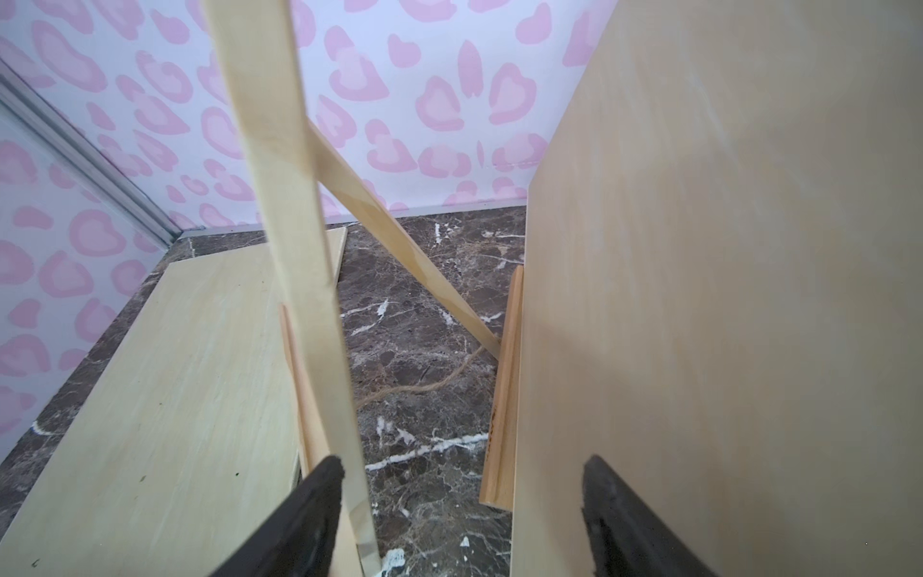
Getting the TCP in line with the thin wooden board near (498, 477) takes 3 cm to the right and 15 cm down.
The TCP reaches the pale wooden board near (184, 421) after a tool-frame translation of 30 cm to the left, 19 cm down and 19 cm forward.
